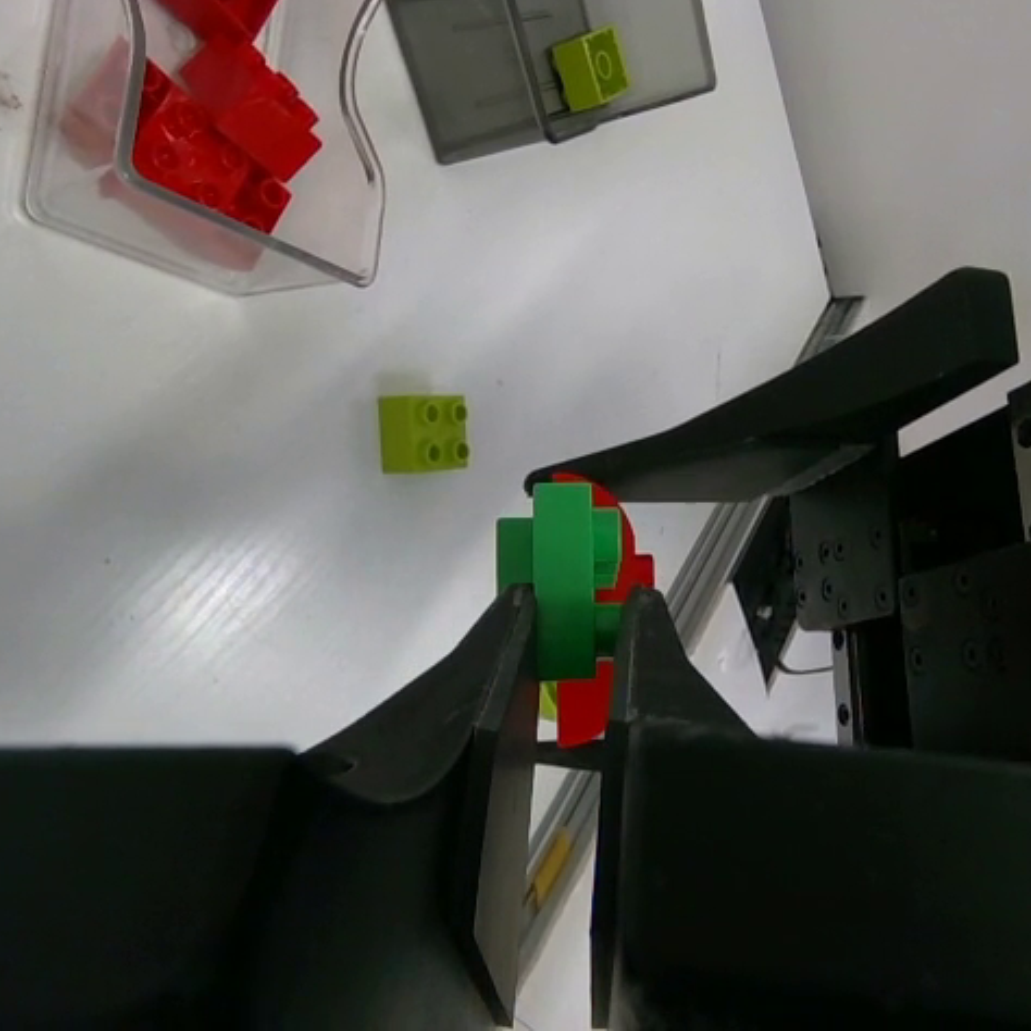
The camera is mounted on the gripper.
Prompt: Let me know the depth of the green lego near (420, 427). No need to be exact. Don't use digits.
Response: thirty-five centimetres

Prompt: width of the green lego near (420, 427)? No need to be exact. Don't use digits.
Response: four centimetres

